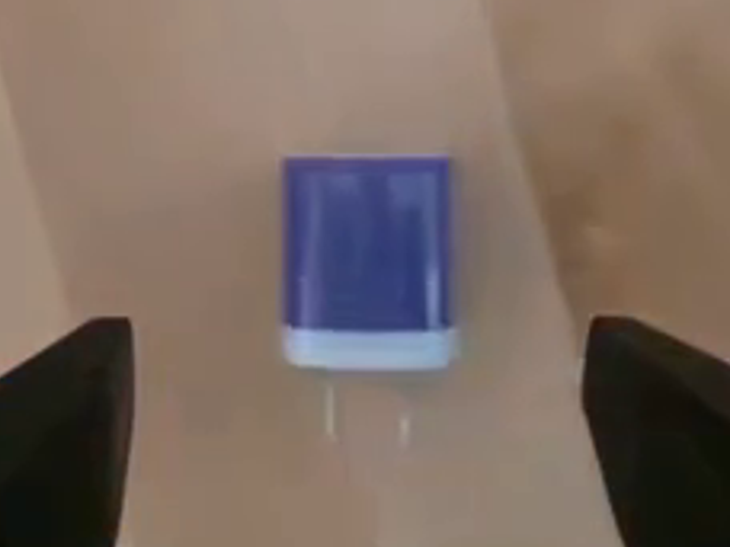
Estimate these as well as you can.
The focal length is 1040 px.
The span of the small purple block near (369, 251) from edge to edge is 2.8 cm.
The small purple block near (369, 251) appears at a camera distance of 17.0 cm.
